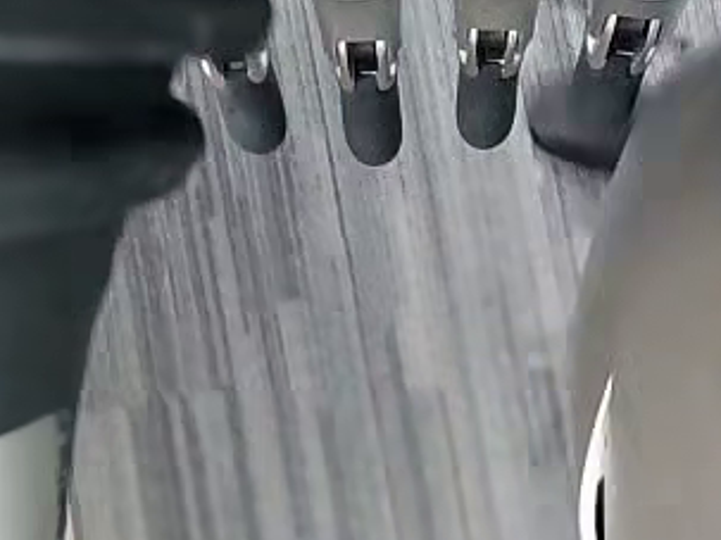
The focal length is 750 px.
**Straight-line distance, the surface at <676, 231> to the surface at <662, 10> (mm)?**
43 millimeters

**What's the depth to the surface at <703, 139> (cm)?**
13.2 centimeters

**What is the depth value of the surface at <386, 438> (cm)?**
65.4 centimeters

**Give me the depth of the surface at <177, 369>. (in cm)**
71.4 centimeters

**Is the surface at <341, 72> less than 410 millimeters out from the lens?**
yes

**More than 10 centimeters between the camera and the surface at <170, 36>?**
no

